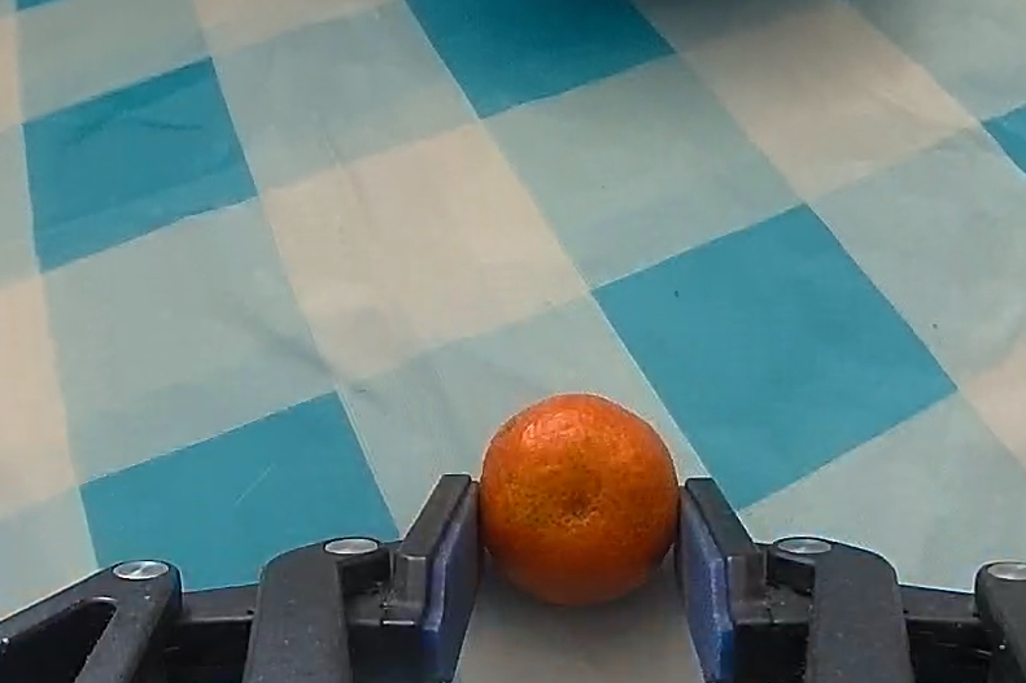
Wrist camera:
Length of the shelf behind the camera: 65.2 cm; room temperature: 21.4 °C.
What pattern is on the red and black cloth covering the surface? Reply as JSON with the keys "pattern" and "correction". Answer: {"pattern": "checked", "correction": "The cloth is not red and black; it is blue, pale blue-green and off-white."}
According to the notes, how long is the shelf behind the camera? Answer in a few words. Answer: 65.2 cm
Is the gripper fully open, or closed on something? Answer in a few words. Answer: Closed on something
width of the mandarin seen at (579, 498)? Roughly is fine. Answer: approximately 1 inch
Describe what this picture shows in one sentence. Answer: A dark two-fingered gripper holds an orange citrus fruit between its pads above a checked blue and off-white cloth.
